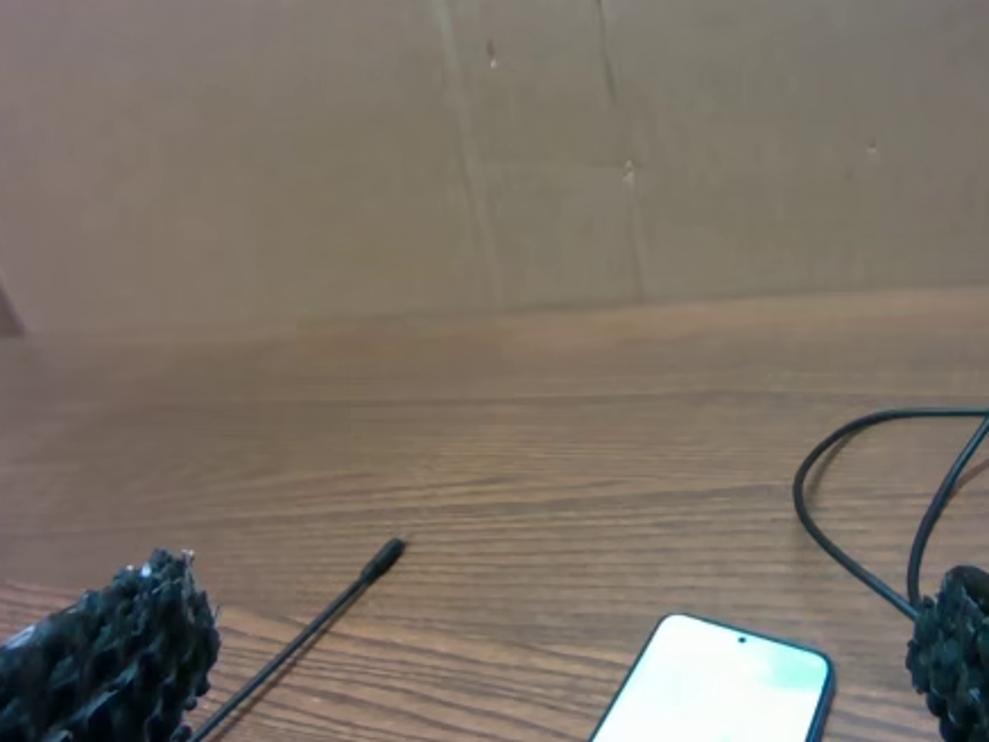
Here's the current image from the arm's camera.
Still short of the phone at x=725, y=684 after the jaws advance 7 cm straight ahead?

yep

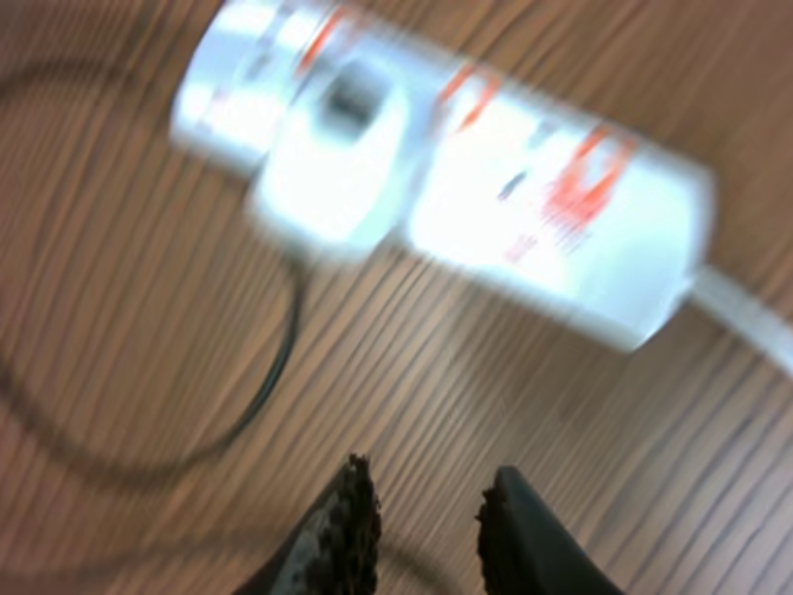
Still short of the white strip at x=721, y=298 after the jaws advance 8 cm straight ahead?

yep

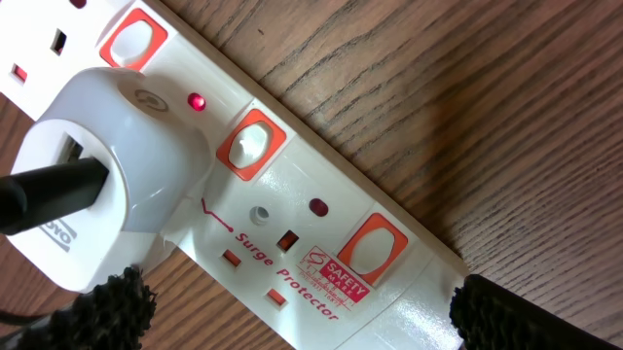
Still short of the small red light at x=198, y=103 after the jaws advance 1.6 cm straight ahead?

yep

